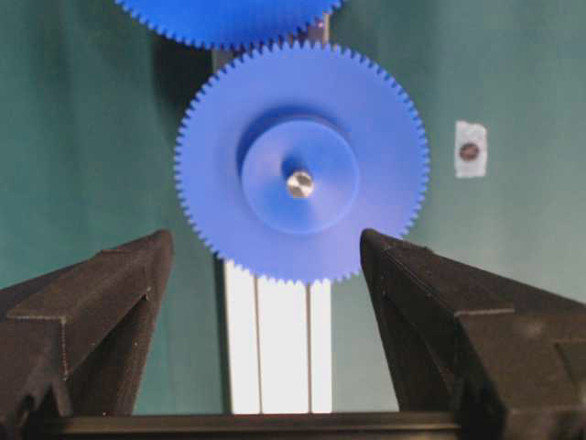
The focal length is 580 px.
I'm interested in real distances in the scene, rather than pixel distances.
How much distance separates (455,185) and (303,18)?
0.136 meters

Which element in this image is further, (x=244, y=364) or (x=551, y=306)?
(x=244, y=364)

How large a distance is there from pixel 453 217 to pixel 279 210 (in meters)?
0.124

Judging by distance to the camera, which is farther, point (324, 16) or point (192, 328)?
point (192, 328)

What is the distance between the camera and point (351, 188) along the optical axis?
0.277m

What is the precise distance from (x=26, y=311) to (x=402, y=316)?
3.22 inches

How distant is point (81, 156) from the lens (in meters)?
0.349

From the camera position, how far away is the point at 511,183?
34.2cm

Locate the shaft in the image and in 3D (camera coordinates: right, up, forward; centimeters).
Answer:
[299,185], at (0.8, 1.4, 26.7)

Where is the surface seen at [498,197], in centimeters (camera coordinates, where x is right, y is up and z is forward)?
(12.8, 1.1, 34.5)

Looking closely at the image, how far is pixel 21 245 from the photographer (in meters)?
0.365

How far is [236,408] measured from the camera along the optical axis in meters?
0.375

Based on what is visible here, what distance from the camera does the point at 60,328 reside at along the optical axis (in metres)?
0.098

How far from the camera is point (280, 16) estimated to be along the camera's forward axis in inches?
10.97

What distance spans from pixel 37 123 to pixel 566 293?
1.107 ft

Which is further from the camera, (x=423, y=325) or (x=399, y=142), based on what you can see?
(x=399, y=142)

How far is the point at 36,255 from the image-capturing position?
366 mm

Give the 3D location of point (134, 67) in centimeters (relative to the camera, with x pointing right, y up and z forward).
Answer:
(-8.5, 8.5, 33.5)
